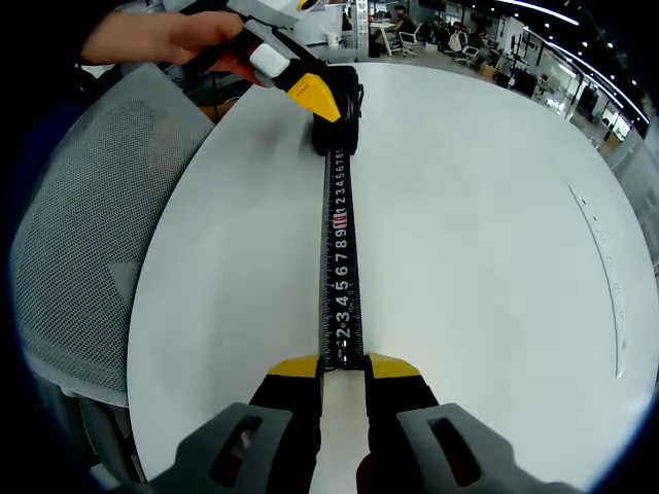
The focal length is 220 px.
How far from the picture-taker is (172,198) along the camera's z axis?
0.210 m

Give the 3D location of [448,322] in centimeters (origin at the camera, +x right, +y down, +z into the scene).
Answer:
(7.3, 4.6, 12.7)

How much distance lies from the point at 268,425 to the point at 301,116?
32.1 cm

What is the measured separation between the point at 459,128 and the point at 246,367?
0.351m

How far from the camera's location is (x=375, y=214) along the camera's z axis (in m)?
0.169

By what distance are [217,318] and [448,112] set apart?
38.2 centimetres

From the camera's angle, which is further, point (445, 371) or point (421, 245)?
point (421, 245)

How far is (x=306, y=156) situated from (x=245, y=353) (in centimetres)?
19.0

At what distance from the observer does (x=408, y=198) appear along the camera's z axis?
0.175 meters

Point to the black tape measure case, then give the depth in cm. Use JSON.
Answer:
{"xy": [345, 134], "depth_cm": 18.3}

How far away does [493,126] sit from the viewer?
0.780 ft

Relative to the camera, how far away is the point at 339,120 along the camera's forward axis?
174mm

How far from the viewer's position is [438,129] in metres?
0.226

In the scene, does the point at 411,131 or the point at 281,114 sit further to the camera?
the point at 281,114

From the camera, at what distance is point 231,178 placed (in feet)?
0.685

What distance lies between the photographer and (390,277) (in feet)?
0.475

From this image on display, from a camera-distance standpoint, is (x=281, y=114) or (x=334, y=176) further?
(x=281, y=114)

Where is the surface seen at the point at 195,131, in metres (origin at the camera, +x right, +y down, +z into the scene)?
(-0.239, -0.203, 0.265)
